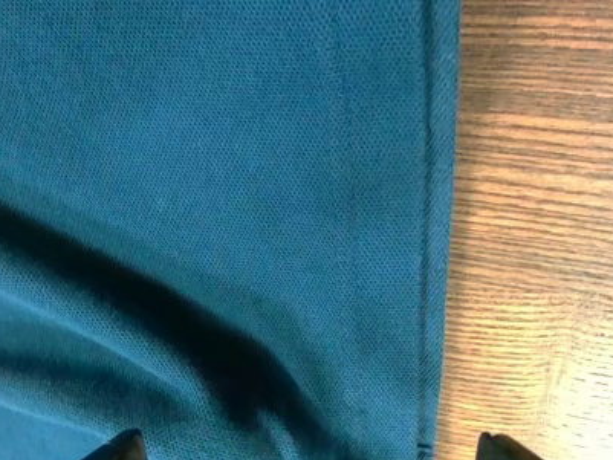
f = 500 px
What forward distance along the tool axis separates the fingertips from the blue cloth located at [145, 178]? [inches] about 2.6 in
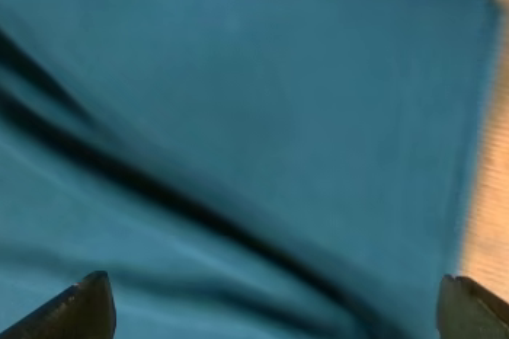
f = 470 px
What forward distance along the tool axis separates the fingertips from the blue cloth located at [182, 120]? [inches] about 4.6 in
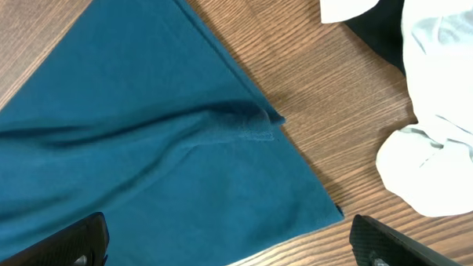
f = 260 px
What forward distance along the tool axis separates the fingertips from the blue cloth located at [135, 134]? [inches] about 6.8 in
